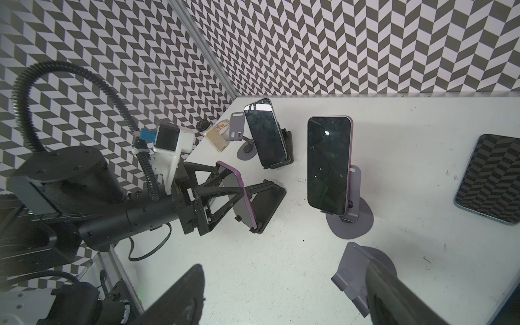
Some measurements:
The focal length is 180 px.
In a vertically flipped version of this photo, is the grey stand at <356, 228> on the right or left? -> right
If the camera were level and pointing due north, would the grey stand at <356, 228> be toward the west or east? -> east
